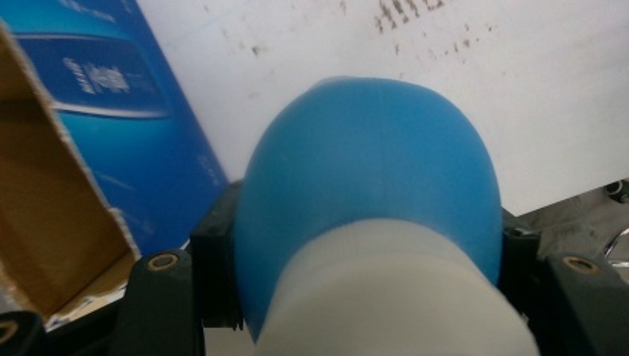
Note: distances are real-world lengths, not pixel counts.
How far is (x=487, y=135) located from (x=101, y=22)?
1.129 ft

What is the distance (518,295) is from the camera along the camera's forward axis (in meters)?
0.080

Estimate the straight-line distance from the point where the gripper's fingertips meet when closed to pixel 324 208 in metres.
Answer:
0.046

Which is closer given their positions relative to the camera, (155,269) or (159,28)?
(155,269)

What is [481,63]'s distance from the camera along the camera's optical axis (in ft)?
0.981

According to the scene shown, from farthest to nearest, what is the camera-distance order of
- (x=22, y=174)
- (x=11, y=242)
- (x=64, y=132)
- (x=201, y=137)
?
(x=201, y=137), (x=22, y=174), (x=11, y=242), (x=64, y=132)

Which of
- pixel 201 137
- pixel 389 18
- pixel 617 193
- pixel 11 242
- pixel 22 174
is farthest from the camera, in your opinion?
pixel 617 193

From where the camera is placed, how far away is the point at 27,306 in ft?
0.671

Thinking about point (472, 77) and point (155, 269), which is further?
point (472, 77)

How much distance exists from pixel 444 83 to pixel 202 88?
235 millimetres

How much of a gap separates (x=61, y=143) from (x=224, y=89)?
14.8 centimetres

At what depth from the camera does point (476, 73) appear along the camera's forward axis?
0.302 meters

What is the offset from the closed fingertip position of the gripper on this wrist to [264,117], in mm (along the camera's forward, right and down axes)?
(210, -60, -68)

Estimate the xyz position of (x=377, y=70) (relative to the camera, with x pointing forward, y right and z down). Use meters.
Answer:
(0.305, 0.060, -0.103)

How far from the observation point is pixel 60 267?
0.767ft

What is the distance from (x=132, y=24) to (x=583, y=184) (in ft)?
1.490

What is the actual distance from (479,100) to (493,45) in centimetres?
5.0

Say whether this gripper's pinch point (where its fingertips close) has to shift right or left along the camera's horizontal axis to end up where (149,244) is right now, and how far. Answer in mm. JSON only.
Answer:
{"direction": "left", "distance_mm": 111}

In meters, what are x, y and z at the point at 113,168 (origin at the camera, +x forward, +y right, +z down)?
(0.190, -0.120, -0.006)

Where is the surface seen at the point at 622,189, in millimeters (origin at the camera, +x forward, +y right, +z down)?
(967, 930, 33)

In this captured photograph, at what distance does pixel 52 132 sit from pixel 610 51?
0.497 meters

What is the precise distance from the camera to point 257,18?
29.8 cm

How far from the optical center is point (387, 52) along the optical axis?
30.1 centimetres

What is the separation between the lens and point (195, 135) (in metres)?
0.307

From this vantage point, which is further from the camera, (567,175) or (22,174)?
(567,175)

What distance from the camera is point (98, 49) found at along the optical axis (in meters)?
0.217

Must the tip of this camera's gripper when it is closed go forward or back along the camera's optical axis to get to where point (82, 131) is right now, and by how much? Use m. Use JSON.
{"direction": "forward", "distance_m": 0.064}
